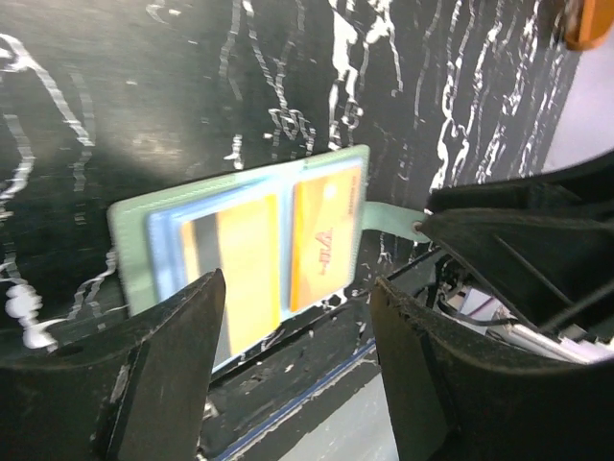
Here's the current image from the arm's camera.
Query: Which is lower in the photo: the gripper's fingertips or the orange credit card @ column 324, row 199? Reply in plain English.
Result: In the photo, the gripper's fingertips appear lower than the orange credit card @ column 324, row 199.
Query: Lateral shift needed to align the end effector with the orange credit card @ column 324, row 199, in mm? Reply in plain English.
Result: For the fingers to line up with the orange credit card @ column 324, row 199, the hand should shift 15 mm to the right.
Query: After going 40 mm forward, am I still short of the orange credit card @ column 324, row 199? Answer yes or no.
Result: Yes.
